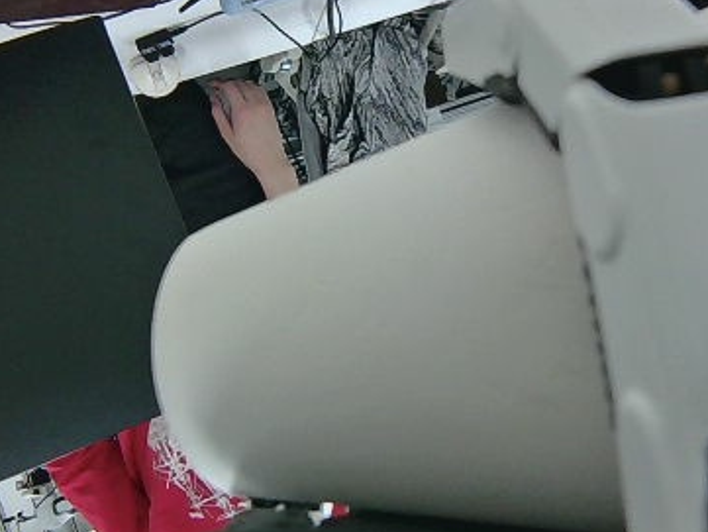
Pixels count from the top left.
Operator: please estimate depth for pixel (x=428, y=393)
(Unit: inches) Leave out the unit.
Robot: 4.3
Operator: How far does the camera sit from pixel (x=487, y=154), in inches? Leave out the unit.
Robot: 4.4
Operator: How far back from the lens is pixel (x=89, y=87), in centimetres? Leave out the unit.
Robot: 72.0
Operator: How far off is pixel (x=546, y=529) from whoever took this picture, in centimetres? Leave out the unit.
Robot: 10.9
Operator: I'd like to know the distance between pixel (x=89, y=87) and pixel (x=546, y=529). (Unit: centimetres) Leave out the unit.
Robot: 67.5
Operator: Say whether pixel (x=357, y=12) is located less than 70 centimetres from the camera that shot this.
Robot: Nope
